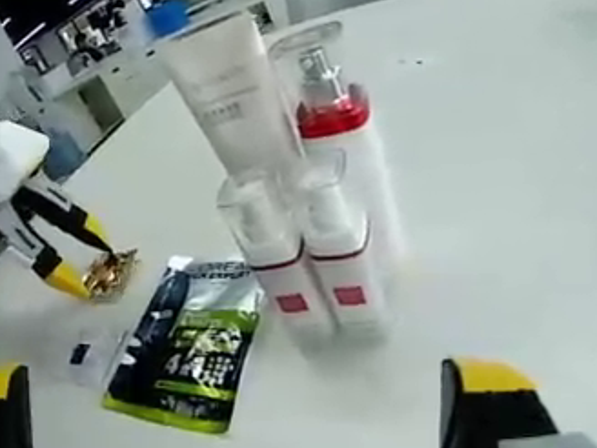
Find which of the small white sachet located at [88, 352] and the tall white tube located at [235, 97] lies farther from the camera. small white sachet
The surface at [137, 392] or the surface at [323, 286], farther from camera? surface at [137, 392]
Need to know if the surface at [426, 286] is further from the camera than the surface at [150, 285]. Nope.
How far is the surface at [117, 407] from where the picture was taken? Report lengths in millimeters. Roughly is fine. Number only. 239
